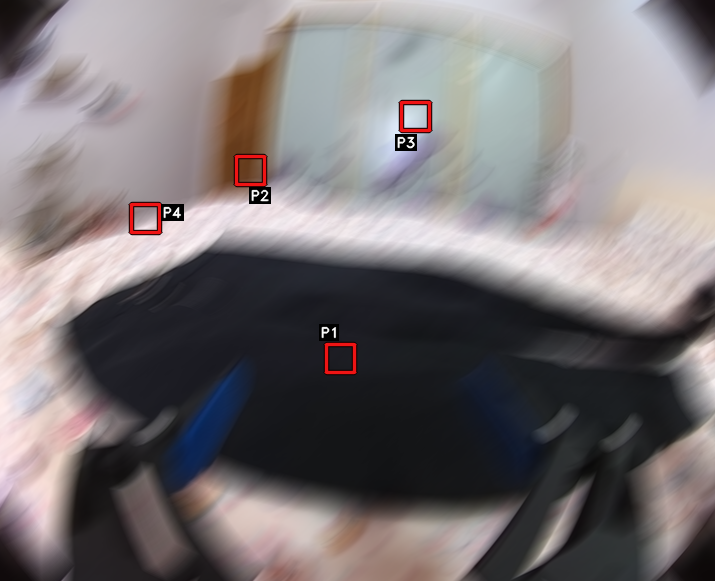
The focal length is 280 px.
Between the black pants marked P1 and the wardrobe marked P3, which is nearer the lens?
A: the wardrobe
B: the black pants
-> B
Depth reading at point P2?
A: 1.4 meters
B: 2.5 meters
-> B
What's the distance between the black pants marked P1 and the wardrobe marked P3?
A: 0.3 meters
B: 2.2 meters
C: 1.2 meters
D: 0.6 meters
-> B
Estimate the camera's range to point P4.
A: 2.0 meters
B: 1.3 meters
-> A
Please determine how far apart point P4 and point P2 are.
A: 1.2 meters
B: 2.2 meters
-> A
